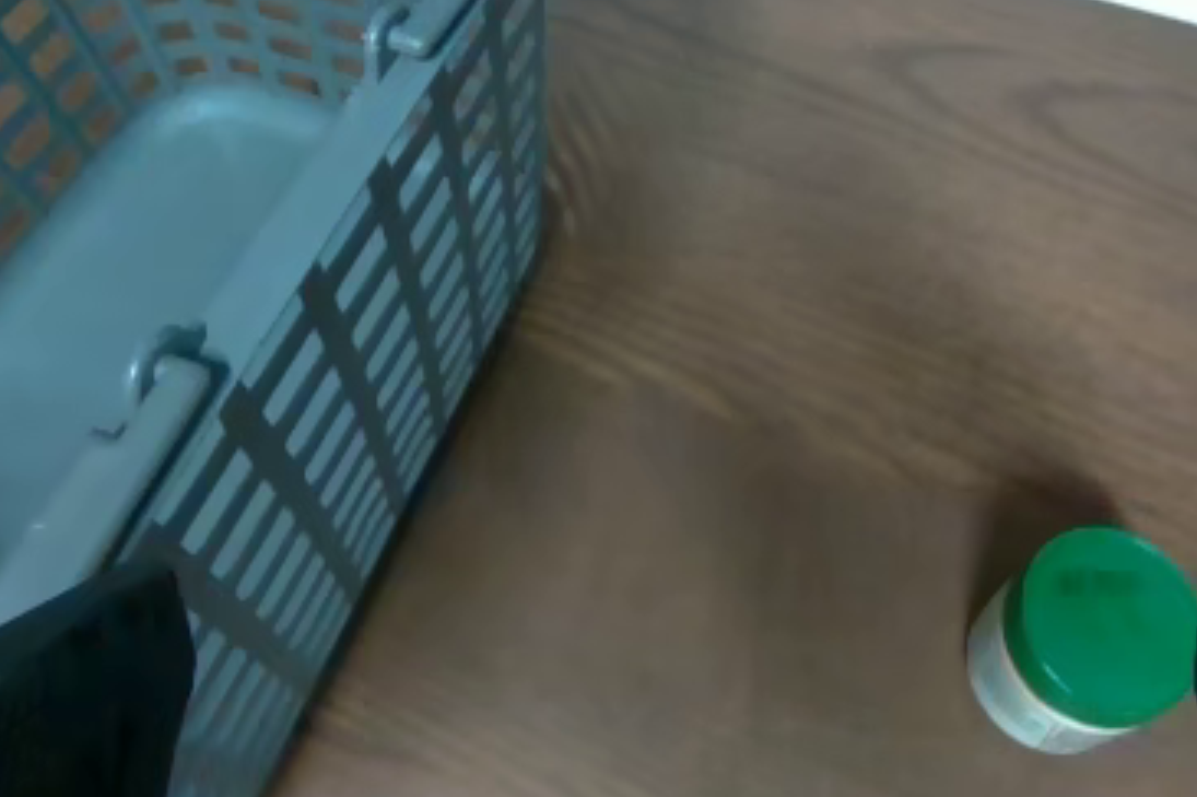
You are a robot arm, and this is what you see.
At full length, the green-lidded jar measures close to 93 mm.
